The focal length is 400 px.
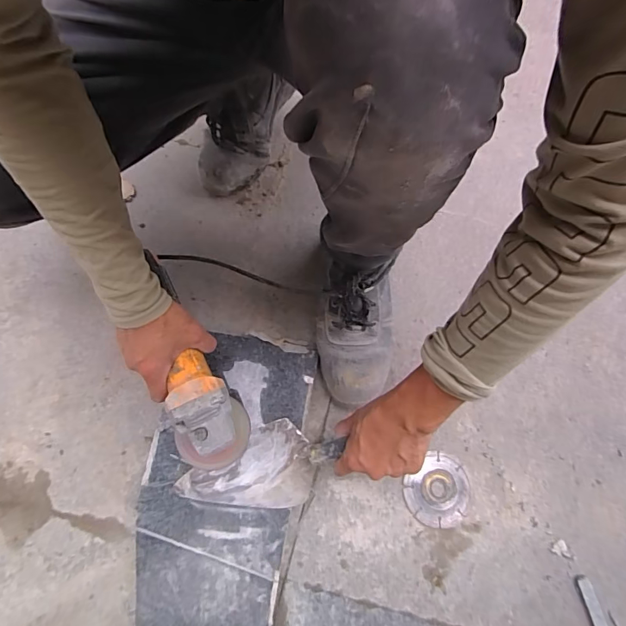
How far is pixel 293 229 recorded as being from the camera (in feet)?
2.202

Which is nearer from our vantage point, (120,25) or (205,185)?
(120,25)

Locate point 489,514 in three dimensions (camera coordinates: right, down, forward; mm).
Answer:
(248, 283, 562)

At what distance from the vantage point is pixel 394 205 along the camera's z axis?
25.0cm

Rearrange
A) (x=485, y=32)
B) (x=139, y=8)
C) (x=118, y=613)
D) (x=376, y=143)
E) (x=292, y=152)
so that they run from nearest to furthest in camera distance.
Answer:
(x=485, y=32), (x=376, y=143), (x=139, y=8), (x=118, y=613), (x=292, y=152)

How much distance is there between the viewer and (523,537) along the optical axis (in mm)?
557

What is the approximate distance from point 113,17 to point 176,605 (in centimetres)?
65.5

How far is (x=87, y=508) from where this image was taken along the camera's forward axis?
54.7cm

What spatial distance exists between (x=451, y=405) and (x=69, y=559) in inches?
20.99

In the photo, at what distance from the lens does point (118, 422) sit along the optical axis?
22.60 inches

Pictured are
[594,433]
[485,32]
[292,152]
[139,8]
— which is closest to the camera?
[485,32]

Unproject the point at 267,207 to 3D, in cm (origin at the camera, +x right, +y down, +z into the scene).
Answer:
(-7.8, -18.1, 68.4)

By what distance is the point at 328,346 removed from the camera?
562mm

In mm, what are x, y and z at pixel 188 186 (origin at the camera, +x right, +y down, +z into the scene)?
(-216, -219, 692)

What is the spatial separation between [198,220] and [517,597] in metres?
0.724

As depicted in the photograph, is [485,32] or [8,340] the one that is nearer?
[485,32]

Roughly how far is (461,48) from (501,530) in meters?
0.606

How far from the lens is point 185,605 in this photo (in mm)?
499

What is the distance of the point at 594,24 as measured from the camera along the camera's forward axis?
0.589 ft

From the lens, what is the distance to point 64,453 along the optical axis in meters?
0.566

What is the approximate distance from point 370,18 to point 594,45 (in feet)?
0.359

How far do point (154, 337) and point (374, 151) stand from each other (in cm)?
34.1

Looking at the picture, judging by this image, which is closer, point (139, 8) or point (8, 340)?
point (139, 8)
